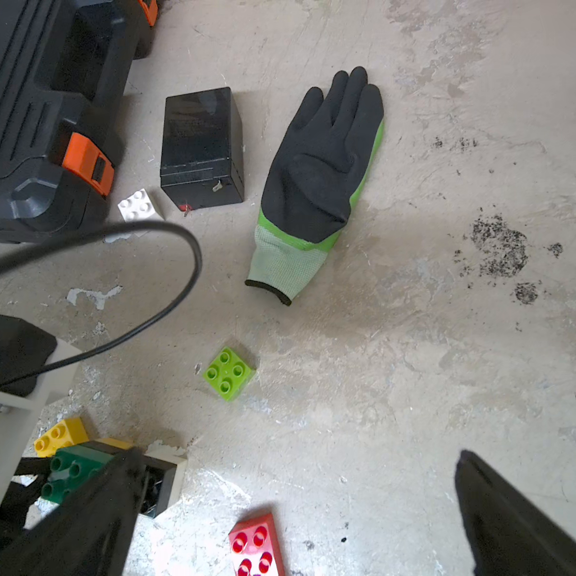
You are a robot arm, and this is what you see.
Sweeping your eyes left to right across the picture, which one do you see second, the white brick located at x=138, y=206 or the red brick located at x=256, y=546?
The red brick.

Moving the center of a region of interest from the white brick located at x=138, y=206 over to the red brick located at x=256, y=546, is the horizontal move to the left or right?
Right.

